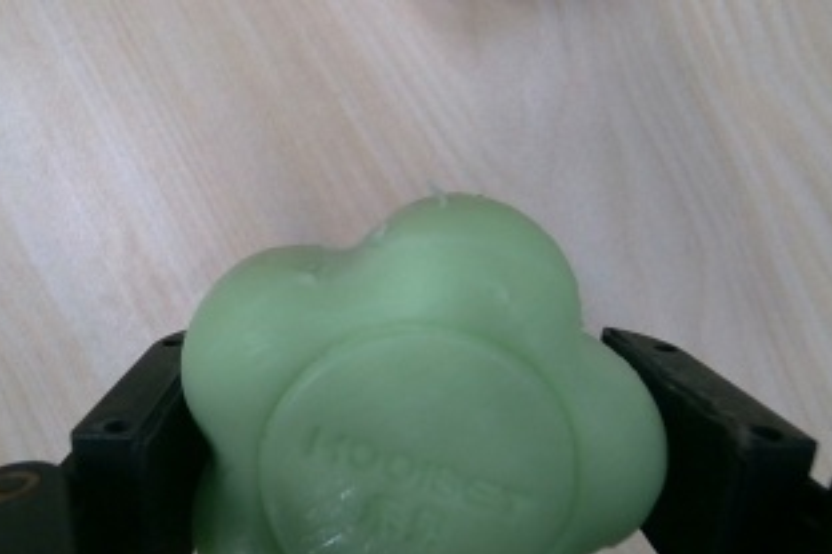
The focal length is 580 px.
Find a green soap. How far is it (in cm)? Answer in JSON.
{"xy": [436, 438], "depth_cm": 6.4}
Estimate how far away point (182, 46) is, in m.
0.149
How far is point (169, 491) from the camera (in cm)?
7.1
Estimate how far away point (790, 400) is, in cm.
15.6
